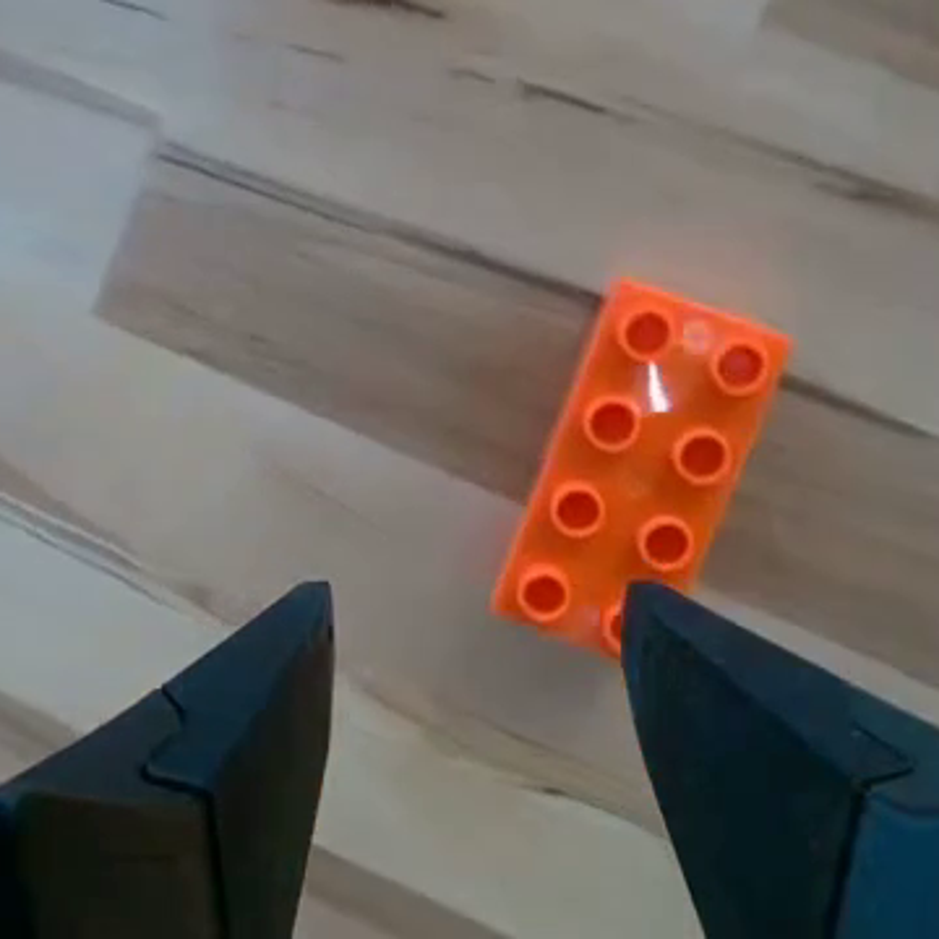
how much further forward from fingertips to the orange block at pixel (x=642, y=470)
about 4.0cm

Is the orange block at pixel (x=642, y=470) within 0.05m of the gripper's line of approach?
yes

